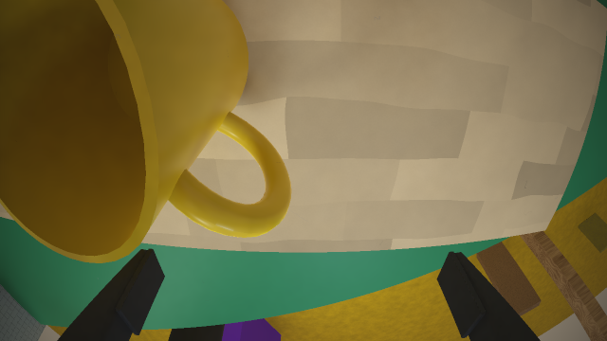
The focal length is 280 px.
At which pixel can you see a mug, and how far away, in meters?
(96, 126), 0.108 meters

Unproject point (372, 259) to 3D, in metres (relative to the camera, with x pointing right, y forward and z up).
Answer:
(0.052, 0.196, -0.067)

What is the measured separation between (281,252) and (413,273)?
0.113m

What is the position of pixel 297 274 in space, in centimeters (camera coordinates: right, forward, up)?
(-0.5, 20.2, -8.0)

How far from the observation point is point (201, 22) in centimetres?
6.8

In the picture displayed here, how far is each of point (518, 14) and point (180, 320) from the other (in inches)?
15.23

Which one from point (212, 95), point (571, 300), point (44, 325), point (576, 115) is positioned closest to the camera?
point (212, 95)

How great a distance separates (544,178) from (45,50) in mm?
317

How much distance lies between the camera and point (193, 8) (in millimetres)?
66

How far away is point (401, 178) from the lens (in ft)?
0.524

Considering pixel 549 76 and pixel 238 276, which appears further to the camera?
pixel 238 276

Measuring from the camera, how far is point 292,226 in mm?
176

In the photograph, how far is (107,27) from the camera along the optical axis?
10.1 cm

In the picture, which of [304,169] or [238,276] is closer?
[304,169]

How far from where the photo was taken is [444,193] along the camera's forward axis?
0.166m

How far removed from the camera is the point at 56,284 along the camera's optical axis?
0.237 m

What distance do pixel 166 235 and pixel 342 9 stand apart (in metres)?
0.184

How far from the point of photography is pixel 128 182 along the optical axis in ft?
0.318
